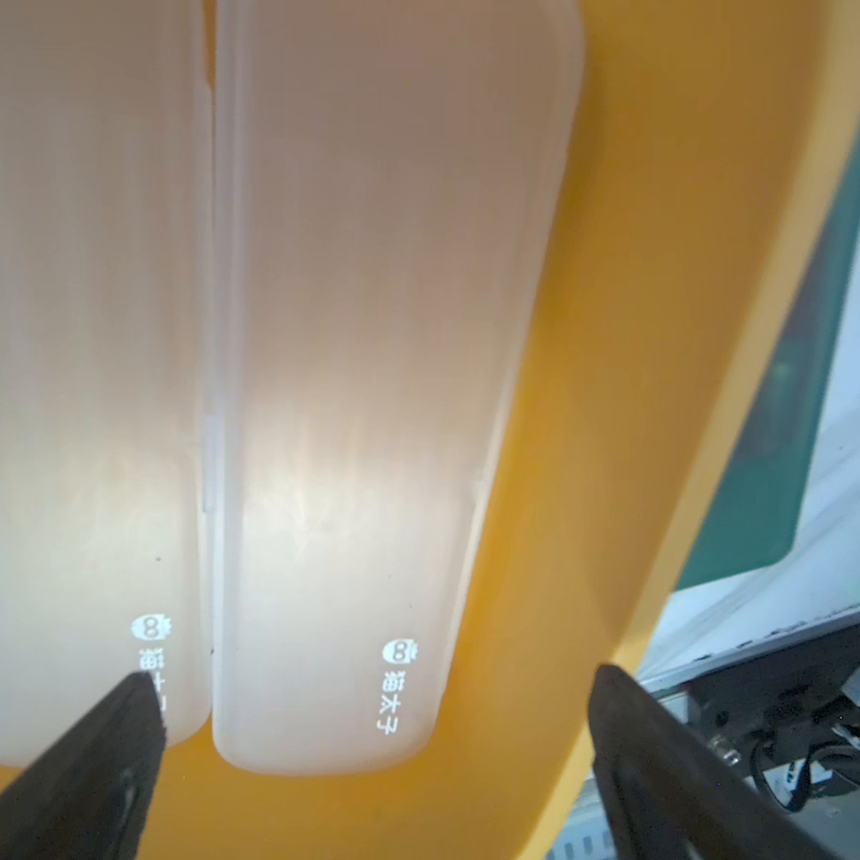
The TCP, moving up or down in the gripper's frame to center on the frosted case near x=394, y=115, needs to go 97 mm up.
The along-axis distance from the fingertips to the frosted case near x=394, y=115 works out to 63 mm.
